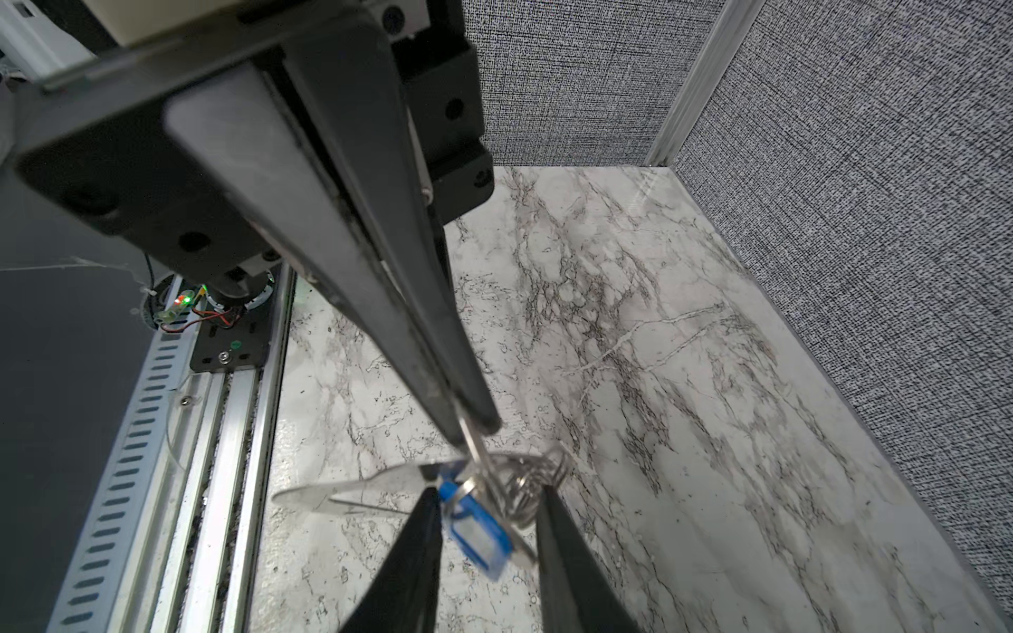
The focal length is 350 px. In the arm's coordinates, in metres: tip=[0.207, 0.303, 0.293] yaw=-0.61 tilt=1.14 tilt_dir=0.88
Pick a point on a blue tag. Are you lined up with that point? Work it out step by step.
Blue tag: at (474, 528)
Going straight down, the gripper lands at: (487, 505)
Offset right in the image ≈ -0.005 m
Offset up in the image ≈ -0.006 m
Image right, in the arm's axes = (cos(yaw), sin(yaw)) = (cos(-0.61), sin(-0.61)) = (0.820, -0.573)
Image up, in the arm's axes = (-sin(yaw), cos(yaw)) = (0.573, 0.820)
Move = offset right · image right + offset up · image up = -0.005 · (0.820, -0.573) + (-0.006) · (0.573, 0.820) = (-0.008, -0.002) m
New position = tip + move = (0.207, 0.303) + (-0.008, -0.002) = (0.199, 0.301) m
Distance to move = √((-0.008)² + (-0.002)²) = 0.008 m
Lined up (within 0.02 m)? 0.008 < 0.02, so yes
